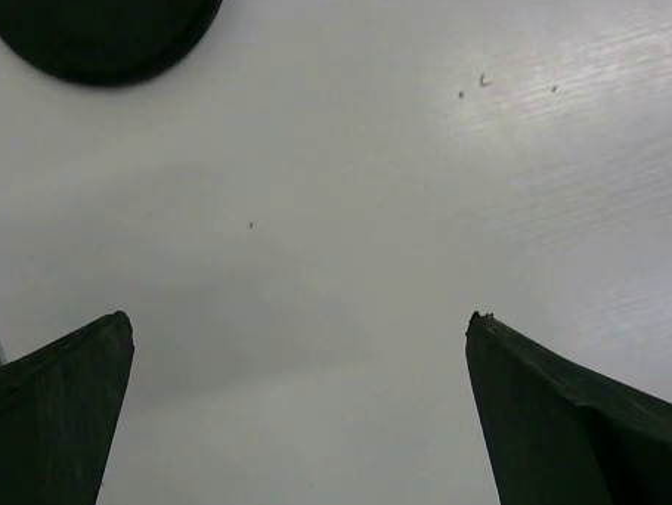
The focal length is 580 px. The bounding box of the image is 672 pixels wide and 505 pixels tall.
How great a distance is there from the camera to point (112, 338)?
5.32 inches

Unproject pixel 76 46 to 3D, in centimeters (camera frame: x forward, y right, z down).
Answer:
(32.4, -14.8, -11.7)

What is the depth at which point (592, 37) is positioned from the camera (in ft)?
1.058

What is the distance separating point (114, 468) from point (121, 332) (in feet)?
0.966

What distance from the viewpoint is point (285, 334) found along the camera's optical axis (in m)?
0.364

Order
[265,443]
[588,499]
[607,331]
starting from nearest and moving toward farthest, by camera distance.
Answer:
1. [588,499]
2. [607,331]
3. [265,443]

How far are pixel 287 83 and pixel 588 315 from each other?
8.94 inches

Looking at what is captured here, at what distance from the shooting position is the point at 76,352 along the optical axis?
115mm

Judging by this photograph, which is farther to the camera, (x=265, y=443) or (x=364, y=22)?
(x=265, y=443)

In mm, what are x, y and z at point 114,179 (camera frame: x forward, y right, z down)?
(350, -136, -45)

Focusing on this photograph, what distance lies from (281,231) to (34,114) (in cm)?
16.5

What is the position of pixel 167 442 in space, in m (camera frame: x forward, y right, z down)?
(0.382, -0.113, 0.127)

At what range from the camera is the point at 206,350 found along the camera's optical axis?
0.368 metres

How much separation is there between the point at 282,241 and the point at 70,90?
156 millimetres

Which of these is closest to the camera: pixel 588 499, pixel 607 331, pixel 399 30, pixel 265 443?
pixel 588 499

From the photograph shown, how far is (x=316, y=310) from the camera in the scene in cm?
36.0

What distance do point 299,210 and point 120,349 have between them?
0.215 metres

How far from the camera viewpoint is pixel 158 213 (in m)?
0.353

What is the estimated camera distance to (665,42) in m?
0.321

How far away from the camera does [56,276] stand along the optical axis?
364 millimetres

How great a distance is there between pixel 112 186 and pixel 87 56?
76 millimetres

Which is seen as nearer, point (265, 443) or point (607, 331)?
point (607, 331)
